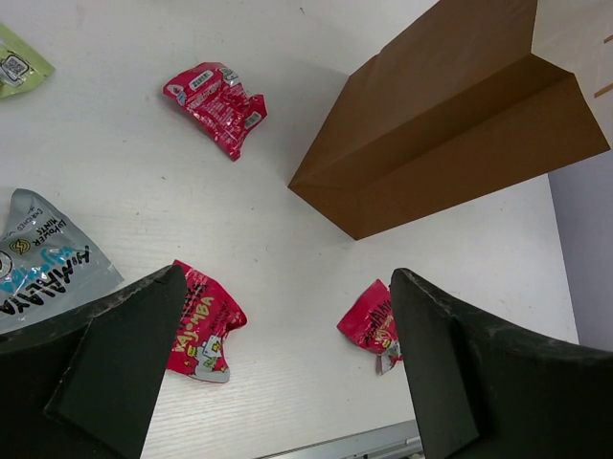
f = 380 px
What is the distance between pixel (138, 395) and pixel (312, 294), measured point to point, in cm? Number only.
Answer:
31.7
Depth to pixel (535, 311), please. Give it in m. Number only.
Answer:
0.647
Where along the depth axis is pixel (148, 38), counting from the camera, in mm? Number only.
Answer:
377
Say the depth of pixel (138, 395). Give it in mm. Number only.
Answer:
109
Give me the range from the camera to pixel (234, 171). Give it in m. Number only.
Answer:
0.399
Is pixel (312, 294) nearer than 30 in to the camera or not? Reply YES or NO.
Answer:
YES
